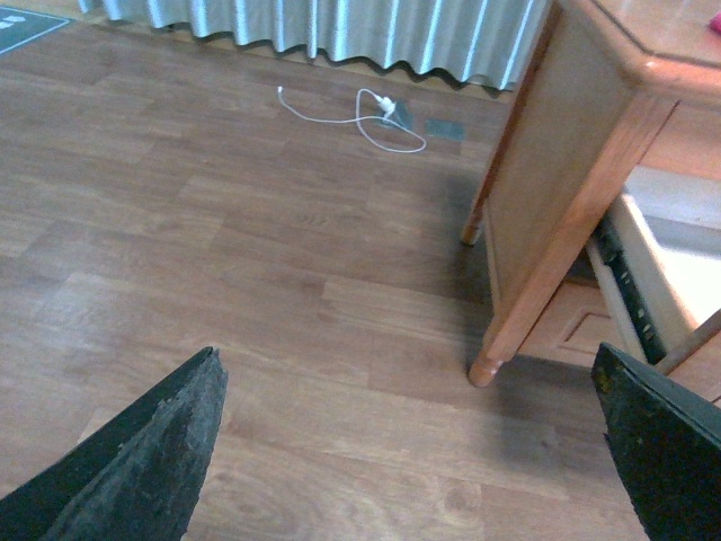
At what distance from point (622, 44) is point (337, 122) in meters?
0.984

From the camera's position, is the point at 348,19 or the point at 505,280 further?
the point at 348,19

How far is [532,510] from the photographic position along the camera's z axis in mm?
591

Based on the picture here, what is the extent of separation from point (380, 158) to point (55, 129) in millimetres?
786

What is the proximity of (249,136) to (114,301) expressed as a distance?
58.9cm

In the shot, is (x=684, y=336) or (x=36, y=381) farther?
(x=36, y=381)

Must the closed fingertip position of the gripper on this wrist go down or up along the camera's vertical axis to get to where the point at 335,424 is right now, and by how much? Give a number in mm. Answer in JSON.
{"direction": "down", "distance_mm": 189}

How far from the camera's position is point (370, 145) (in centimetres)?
120.9

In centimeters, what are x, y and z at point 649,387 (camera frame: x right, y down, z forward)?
(5.4, 2.0, 8.3)

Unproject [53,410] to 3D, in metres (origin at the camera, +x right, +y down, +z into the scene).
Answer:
(-0.411, 0.180, 0.597)

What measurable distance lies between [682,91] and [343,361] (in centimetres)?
54.3

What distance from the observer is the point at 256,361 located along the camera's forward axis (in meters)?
0.699

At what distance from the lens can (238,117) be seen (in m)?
1.216

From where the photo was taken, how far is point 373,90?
57.57 inches

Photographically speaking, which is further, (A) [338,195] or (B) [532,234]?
(A) [338,195]

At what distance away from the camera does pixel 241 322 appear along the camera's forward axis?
0.747m

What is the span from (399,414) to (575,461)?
263mm

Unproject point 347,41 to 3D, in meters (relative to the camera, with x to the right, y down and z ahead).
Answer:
(-0.041, -0.794, 1.505)

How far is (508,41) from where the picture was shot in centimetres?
144.7

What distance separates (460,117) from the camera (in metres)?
1.417

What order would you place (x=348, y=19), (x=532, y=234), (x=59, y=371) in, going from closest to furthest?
(x=532, y=234) < (x=59, y=371) < (x=348, y=19)

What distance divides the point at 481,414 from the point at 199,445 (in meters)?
0.656

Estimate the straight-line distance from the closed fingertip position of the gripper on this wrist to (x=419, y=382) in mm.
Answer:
631

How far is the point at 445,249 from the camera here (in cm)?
95.8

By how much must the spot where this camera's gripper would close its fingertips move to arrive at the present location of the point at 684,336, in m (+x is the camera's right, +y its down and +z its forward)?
(0.228, 0.022, 0.224)

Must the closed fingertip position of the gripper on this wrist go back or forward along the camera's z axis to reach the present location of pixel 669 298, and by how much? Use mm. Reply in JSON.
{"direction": "forward", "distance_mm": 249}

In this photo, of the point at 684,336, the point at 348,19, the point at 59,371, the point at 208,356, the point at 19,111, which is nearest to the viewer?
the point at 208,356
